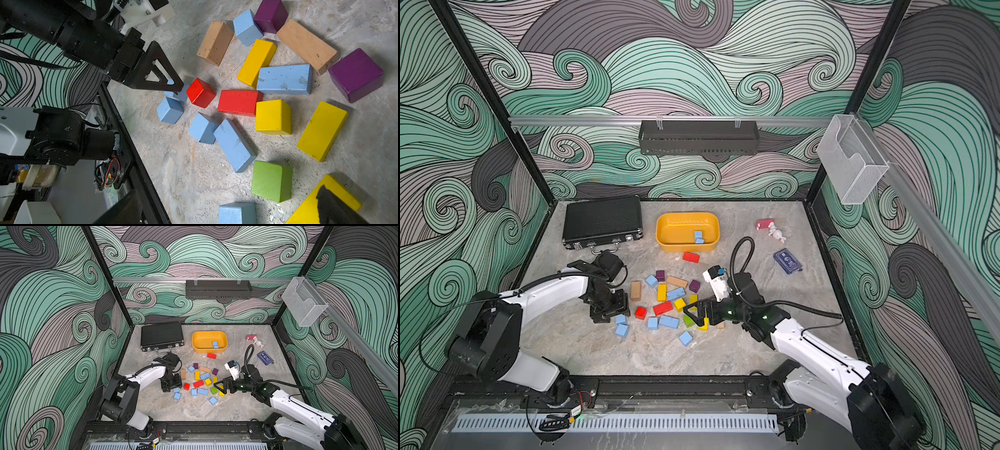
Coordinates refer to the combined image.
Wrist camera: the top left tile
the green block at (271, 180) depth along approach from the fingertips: 56 millimetres.
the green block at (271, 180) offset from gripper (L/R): 43 millimetres to the right.
